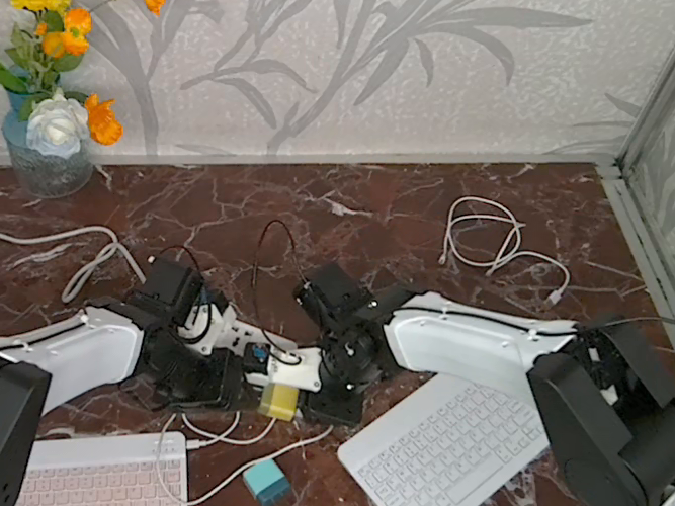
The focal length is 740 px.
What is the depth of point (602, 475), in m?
0.51
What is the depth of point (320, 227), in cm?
115.5
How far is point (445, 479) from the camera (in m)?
0.89
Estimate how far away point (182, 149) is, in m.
1.26
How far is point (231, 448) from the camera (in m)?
0.92
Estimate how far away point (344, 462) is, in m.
0.91
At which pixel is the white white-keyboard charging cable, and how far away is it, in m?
(479, 234), 1.142 m
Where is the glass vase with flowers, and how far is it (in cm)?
(51, 130), 89.9 cm
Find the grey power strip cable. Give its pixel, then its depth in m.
(45, 226), 1.149 m
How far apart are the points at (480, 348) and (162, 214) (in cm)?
65.5
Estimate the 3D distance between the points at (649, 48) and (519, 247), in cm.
36.2
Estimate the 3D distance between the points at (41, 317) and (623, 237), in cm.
88.3
